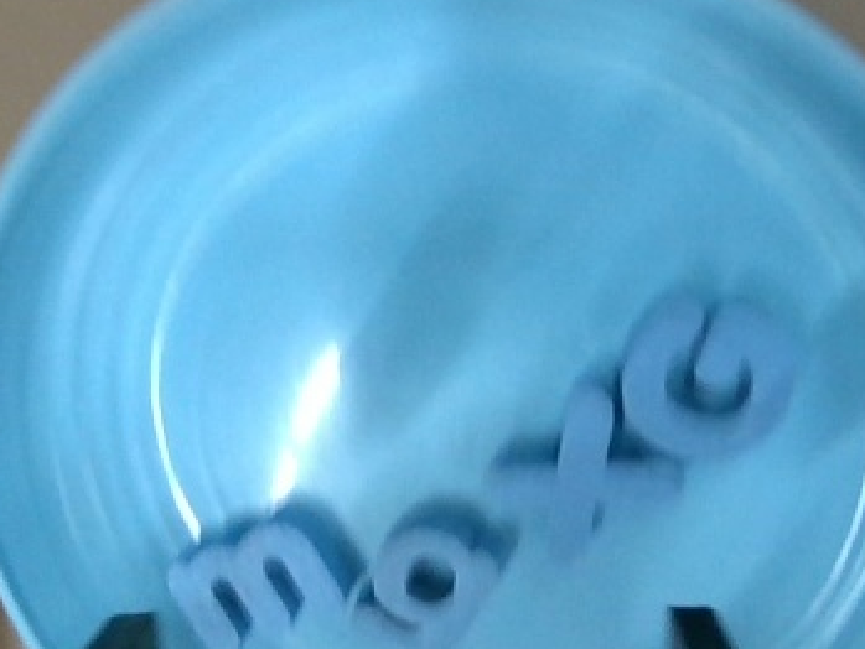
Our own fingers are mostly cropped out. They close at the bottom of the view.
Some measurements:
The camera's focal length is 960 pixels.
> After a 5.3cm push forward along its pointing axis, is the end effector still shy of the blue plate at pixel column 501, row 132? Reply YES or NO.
NO
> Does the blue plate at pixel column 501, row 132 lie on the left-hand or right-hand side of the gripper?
From what I can see, right.
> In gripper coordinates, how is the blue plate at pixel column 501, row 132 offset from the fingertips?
Move the gripper 1.5cm right, 8.6cm up and 2.3cm forward.
